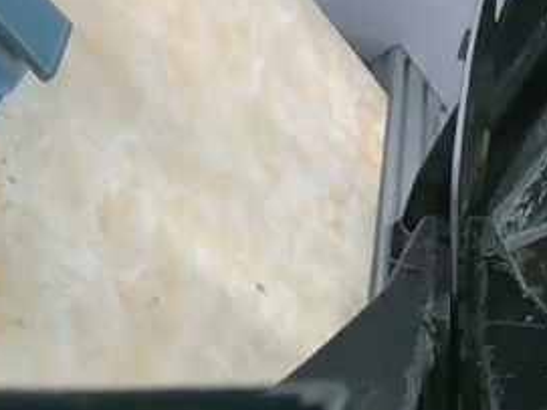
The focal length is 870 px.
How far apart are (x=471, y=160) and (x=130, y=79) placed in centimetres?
29.8

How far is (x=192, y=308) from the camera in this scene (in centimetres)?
39.6

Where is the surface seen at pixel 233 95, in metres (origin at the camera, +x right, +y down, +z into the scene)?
(-0.021, -0.061, 0.497)

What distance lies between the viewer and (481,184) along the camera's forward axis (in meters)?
0.151

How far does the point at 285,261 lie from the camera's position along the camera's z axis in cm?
47.1

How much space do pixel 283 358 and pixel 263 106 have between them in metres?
0.158

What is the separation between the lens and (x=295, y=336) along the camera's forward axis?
450 millimetres

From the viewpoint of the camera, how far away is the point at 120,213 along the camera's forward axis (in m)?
0.385

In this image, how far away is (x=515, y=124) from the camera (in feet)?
0.531

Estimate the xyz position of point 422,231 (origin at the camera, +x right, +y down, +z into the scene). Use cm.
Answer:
(2.3, 0.4, 13.0)

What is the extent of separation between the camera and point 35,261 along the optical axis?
339 mm

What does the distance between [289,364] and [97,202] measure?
12.6 cm

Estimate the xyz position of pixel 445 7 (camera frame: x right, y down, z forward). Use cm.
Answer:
(14.5, -16.8, 72.0)

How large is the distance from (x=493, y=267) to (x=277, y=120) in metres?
0.423

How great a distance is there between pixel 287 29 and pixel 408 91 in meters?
0.175

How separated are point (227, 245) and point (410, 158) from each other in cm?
28.0

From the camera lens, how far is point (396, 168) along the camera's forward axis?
2.130ft

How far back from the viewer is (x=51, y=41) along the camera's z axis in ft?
1.109
